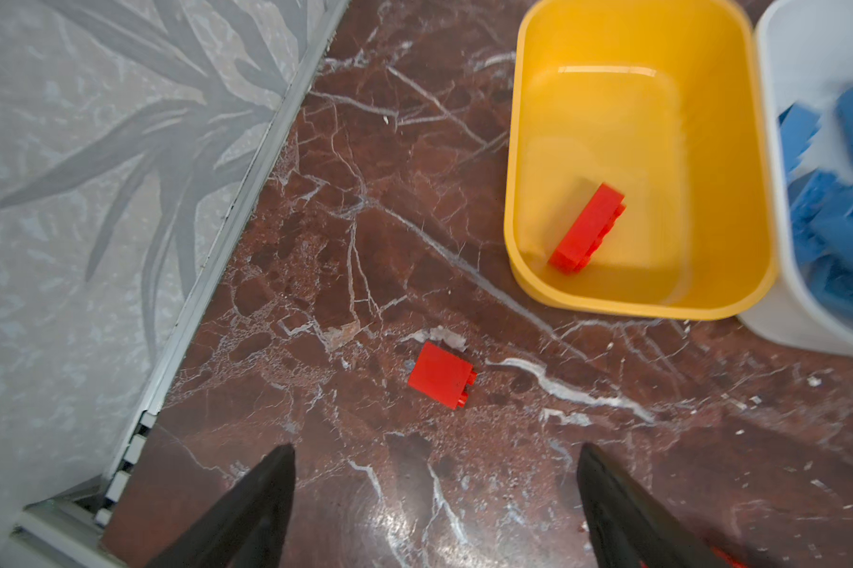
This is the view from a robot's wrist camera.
For someone behind the camera facing the same way, is the shallow yellow plastic tub at x=637, y=111 on their right-hand side?
Answer:
yes
Suppose another picture is butted against this photo's right edge. Is the shallow yellow plastic tub at x=637, y=111 nearer that shared border than the opposite edge?
Answer:
yes
